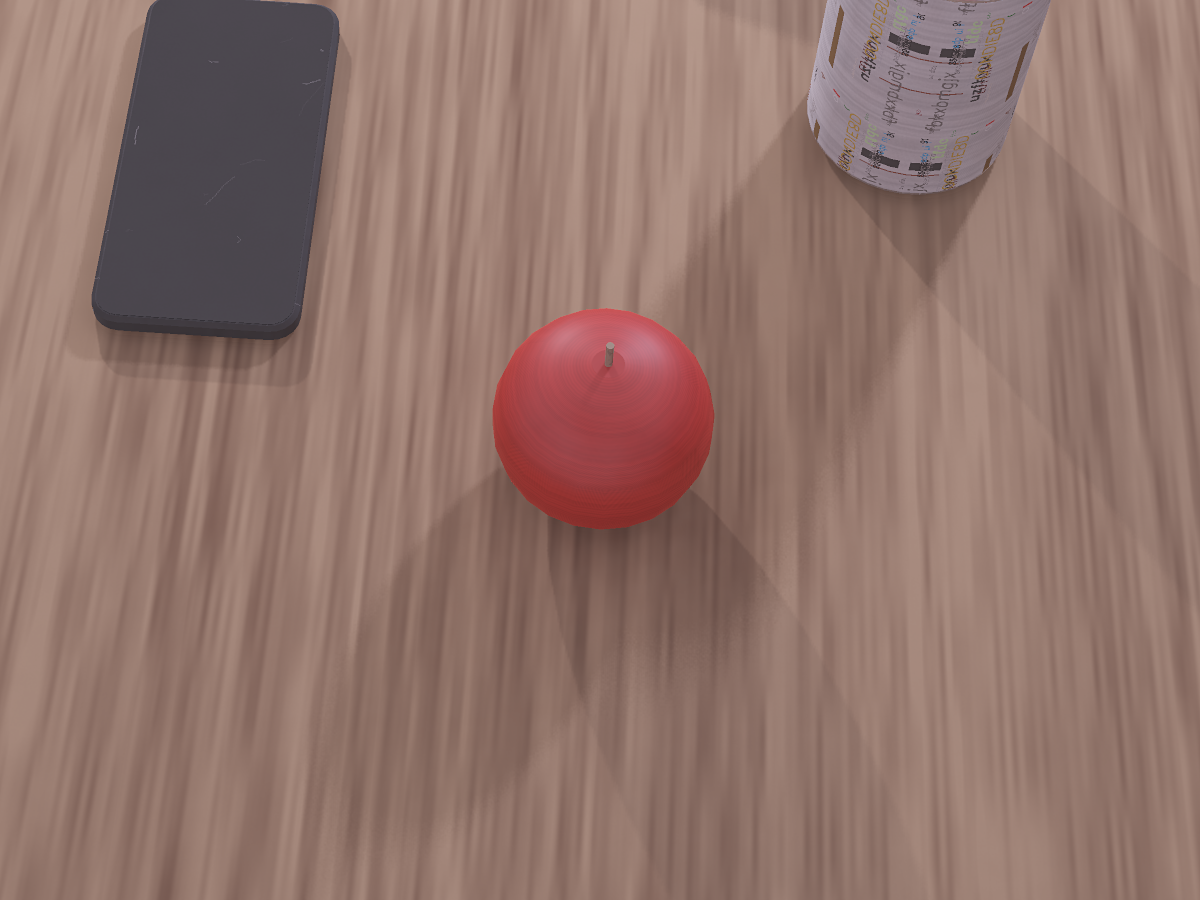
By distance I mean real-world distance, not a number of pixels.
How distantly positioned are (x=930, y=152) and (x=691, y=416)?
156mm

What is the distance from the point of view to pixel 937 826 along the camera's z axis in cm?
67.8

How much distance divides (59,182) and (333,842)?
0.269 metres

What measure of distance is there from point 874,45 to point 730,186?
0.084 meters

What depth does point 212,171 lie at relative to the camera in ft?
2.563

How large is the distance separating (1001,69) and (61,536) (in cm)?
34.8

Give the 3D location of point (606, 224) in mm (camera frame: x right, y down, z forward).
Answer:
(2, -80, 788)

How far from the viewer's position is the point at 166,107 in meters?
0.795

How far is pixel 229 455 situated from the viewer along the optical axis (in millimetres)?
732

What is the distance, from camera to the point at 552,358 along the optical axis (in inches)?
26.94

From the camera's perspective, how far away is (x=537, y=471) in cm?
68.5

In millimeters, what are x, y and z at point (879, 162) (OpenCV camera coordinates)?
(99, -102, 785)

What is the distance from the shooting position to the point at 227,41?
0.812 m

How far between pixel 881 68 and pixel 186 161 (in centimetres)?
24.5

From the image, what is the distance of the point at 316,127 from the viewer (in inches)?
31.24

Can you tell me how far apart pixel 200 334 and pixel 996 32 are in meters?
0.285

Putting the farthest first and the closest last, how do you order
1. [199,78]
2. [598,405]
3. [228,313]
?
[199,78] → [228,313] → [598,405]

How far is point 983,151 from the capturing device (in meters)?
0.788

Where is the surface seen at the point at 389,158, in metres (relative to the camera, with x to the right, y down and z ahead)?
(-0.076, -0.105, 0.798)

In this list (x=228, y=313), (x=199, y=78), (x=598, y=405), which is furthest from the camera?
(x=199, y=78)

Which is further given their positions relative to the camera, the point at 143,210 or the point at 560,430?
the point at 143,210

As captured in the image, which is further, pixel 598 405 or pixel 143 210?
pixel 143 210
